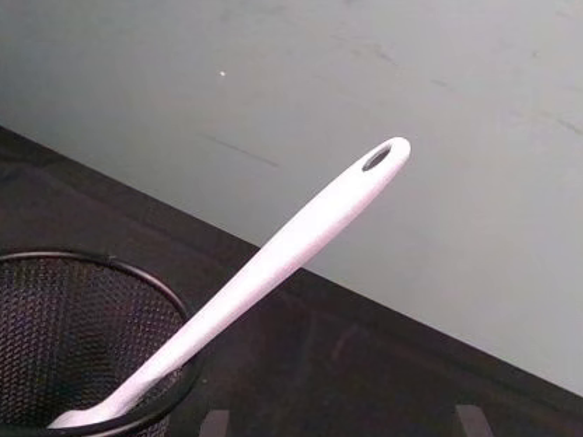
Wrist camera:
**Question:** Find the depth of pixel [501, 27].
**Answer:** 59.7 cm

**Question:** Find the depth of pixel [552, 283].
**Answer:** 68.1 cm

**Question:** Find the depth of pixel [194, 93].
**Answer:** 75.0 cm

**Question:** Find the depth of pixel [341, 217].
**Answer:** 16.4 cm

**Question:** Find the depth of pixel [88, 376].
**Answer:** 23.4 cm

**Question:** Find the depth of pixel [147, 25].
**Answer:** 73.7 cm

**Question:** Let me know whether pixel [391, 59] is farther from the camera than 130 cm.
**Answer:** nope

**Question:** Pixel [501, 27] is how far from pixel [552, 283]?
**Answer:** 31.9 cm

